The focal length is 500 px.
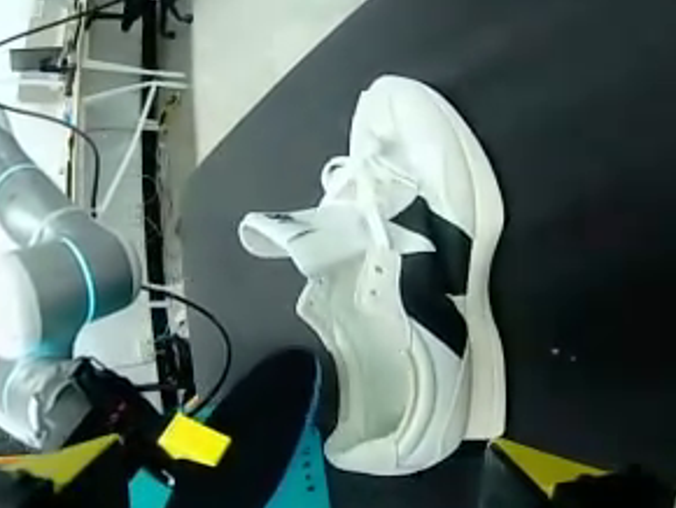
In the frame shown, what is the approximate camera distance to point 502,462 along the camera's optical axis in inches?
3.72

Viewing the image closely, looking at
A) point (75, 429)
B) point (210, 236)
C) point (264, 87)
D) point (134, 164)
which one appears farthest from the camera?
point (134, 164)

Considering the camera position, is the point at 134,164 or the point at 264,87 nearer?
the point at 264,87

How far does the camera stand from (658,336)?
24.2cm

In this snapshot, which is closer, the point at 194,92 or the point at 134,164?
the point at 194,92

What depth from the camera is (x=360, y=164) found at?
0.314m

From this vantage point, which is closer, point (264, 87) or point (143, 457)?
point (143, 457)

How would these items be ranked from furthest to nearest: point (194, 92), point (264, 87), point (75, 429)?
point (194, 92), point (264, 87), point (75, 429)

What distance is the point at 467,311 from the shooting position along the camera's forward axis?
317 millimetres

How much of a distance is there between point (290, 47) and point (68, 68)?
190.2 cm

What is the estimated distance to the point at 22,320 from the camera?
367 millimetres

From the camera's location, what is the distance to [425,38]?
0.389 m

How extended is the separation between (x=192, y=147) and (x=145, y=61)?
1.209 m

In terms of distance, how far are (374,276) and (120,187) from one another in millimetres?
3439

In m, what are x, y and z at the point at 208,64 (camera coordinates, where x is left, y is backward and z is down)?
(0.761, -2.741, -1.156)

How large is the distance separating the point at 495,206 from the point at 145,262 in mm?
3343

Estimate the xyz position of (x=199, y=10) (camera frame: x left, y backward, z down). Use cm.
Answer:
(89.4, -290.7, -164.3)

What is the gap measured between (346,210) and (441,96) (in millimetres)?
148

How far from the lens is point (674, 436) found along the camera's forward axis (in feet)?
0.743

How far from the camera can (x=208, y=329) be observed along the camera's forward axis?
766 millimetres

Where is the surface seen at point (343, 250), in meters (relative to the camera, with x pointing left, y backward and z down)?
(-0.004, -0.288, -0.002)

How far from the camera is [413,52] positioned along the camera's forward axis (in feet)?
1.319

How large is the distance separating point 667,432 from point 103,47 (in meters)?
4.032
